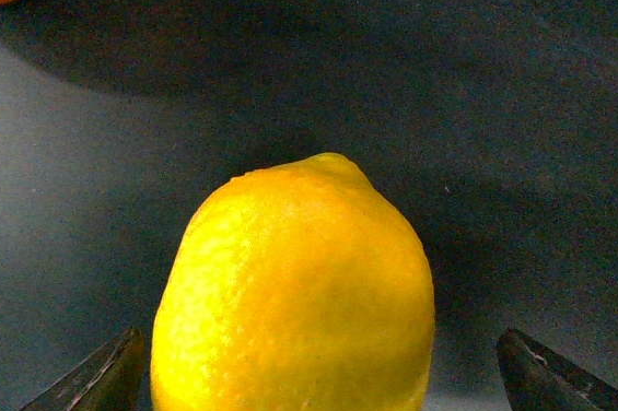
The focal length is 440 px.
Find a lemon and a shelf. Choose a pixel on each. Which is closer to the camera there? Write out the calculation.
Lemon: at (292, 329), depth ≈ 7.2 cm
Shelf: at (41, 198), depth ≈ 12.9 cm
Comparison: 7.2 < 12.9
Closer: lemon
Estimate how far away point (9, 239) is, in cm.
12.9
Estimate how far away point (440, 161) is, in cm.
13.2
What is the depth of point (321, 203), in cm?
7.7
